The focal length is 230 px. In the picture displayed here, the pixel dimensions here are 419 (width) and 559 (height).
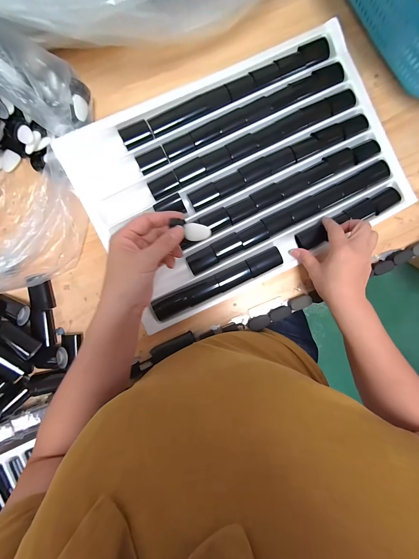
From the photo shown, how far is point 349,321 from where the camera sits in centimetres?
31.6

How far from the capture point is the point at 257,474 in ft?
0.449

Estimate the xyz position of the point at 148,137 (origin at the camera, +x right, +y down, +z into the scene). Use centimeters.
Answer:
(-9.6, -22.8, 39.6)

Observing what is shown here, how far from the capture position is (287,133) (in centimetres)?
39.7

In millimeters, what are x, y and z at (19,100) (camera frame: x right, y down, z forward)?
(-239, -224, 318)

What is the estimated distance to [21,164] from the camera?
1.326 ft

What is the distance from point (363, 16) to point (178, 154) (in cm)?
39.2

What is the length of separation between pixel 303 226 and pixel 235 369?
28.4 centimetres

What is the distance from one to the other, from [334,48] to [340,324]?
1.500ft

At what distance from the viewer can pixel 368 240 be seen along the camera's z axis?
1.111 ft

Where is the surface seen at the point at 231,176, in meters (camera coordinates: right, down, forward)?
(0.038, -0.167, 0.393)

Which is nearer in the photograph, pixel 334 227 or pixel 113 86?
pixel 334 227

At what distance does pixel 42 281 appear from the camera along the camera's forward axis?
386mm

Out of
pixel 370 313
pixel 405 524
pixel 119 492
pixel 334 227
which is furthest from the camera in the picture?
pixel 334 227

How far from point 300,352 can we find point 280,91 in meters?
0.430

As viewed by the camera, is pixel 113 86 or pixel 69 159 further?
pixel 113 86

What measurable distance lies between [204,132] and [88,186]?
20.5 centimetres

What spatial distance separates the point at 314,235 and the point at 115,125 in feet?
1.211

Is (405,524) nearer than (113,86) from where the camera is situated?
Yes

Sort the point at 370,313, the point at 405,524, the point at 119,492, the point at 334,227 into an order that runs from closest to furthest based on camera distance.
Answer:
the point at 405,524, the point at 119,492, the point at 370,313, the point at 334,227

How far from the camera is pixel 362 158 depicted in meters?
0.396

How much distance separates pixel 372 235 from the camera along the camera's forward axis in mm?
340

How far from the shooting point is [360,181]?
0.398 m
